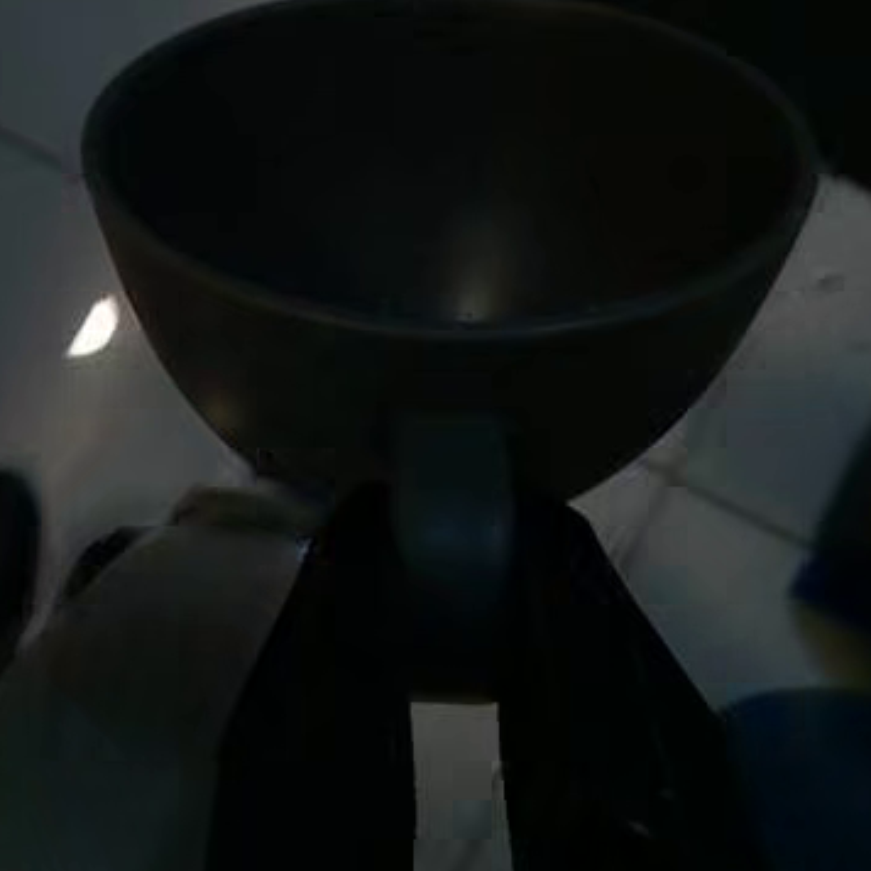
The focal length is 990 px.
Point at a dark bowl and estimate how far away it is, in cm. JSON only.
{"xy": [387, 201], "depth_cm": 18.1}
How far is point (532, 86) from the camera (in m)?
0.168
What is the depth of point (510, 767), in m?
0.084
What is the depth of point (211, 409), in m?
0.127
